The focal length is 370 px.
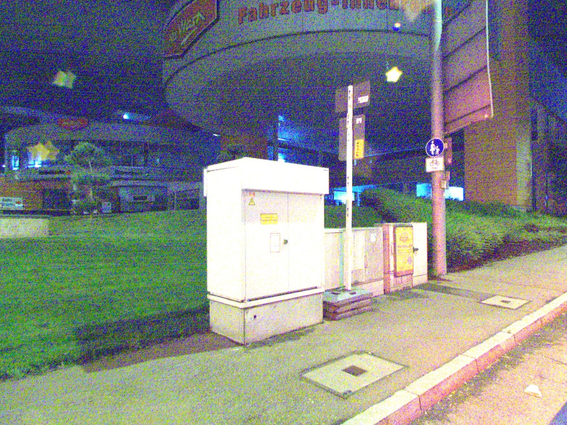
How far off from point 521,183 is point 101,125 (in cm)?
4638

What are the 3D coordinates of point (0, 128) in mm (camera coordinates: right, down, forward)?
(-40597, -11624, 53434)

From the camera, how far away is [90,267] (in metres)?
5.71

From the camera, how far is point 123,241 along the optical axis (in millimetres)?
7571

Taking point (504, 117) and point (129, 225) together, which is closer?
point (129, 225)

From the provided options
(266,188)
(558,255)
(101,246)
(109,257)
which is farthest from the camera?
(558,255)

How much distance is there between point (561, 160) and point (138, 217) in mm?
33474

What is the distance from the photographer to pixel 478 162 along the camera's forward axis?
2555 centimetres

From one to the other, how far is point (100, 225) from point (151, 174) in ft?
135

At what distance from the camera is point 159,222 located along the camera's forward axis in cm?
1108

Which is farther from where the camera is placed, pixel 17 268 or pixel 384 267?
pixel 384 267

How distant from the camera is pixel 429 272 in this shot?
8.03 meters

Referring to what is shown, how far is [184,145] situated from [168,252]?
47682 mm

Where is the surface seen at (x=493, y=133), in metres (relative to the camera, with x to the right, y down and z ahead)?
(14.05, -5.09, 24.85)

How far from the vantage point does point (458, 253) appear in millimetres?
9049

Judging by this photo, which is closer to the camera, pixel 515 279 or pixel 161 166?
pixel 515 279

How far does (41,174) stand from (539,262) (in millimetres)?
54239

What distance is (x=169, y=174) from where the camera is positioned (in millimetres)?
50590

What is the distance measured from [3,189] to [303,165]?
6357 centimetres

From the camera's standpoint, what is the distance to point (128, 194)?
63.3 m

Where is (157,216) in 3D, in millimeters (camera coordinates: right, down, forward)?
(-4051, 138, 11984)

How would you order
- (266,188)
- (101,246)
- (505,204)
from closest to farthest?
1. (266,188)
2. (101,246)
3. (505,204)

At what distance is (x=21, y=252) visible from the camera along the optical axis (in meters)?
5.72
